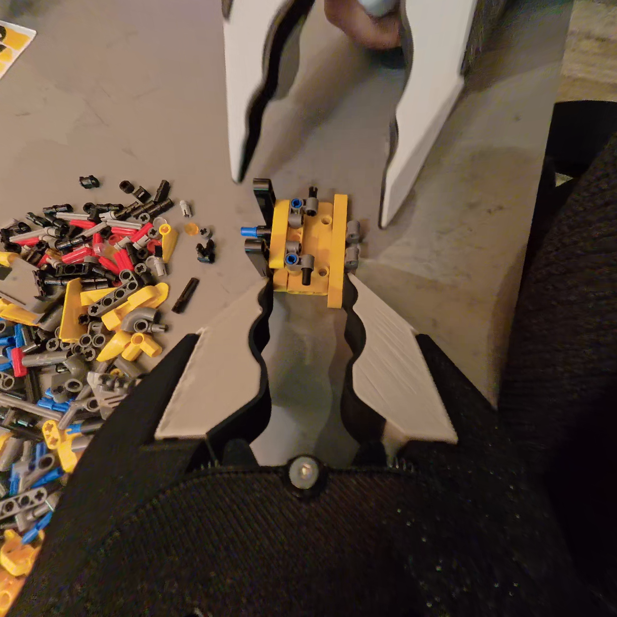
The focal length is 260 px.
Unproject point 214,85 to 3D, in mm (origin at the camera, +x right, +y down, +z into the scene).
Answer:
(-69, -164, 190)

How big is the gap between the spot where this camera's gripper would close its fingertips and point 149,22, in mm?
254

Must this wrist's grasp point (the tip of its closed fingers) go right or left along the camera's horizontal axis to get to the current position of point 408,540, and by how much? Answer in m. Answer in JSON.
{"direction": "right", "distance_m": 0.017}

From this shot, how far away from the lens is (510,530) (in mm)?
47

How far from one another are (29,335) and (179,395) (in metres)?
0.144

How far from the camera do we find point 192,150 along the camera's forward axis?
0.179 m

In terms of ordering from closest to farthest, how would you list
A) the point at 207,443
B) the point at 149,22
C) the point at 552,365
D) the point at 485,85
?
the point at 207,443 < the point at 552,365 < the point at 485,85 < the point at 149,22

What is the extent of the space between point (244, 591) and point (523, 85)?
285mm

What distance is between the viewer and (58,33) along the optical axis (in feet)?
0.684

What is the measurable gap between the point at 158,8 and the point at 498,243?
31.6cm

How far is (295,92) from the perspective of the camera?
18.5 centimetres

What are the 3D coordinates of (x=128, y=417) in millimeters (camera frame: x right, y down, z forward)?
(-46, 28, 66)

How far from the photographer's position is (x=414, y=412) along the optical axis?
6.8cm

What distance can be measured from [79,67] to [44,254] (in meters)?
0.157

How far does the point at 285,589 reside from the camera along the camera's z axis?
0.126 feet

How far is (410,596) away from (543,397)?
125mm

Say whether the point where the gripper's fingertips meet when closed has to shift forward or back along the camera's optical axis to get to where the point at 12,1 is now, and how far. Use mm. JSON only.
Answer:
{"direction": "forward", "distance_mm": 66}

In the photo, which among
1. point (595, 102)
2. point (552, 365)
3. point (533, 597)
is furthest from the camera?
point (595, 102)

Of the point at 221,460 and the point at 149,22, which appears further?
the point at 149,22

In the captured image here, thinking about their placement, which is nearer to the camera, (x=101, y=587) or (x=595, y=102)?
(x=101, y=587)

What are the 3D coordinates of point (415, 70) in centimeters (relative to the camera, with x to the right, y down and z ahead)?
(4.3, -9.5, 10.4)

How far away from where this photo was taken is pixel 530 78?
177 millimetres

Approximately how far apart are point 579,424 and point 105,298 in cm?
23.9

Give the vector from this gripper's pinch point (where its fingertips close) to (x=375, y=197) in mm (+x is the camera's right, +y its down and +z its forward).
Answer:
(43, -56, 12)

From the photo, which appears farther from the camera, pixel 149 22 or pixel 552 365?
pixel 149 22

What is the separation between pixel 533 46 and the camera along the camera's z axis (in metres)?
0.183

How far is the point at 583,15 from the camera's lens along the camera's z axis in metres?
1.124
